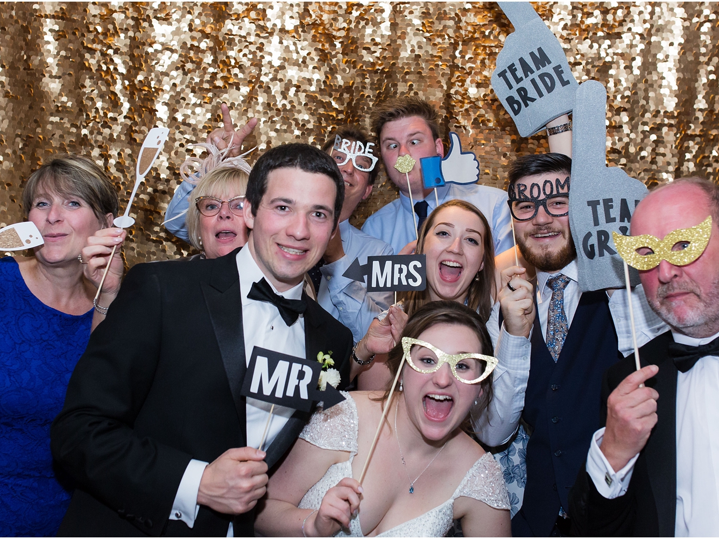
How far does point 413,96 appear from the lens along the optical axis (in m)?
3.31

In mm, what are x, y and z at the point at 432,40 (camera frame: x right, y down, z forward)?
(371, -1170, 3325)

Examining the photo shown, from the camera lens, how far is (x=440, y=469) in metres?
1.85

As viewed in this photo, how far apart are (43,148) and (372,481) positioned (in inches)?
88.8

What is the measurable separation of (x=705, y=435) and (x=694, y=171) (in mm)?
2015

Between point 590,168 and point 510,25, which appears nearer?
point 590,168

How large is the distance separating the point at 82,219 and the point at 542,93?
164 centimetres

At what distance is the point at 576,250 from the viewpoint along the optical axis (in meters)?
2.05

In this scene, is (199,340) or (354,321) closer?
(199,340)

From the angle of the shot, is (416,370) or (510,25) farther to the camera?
(510,25)

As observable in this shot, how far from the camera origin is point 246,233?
233 cm

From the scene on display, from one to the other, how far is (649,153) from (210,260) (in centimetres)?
239

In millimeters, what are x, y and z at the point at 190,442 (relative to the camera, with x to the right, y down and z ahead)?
(-399, 407, 1525)

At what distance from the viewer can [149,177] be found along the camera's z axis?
3153 mm

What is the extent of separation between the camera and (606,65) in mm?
3195

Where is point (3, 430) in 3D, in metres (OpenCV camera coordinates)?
(-1.04, 0.47, 1.88)

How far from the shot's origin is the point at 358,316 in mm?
2750

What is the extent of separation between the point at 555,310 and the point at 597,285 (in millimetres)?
251

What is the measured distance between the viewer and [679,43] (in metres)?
3.11

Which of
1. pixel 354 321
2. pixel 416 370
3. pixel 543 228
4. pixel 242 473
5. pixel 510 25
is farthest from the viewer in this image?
pixel 510 25

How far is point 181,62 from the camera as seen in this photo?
3.14 m

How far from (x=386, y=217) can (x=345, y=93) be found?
2.20 feet

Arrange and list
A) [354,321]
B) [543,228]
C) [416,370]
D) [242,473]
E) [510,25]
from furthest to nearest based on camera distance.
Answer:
1. [510,25]
2. [354,321]
3. [543,228]
4. [416,370]
5. [242,473]
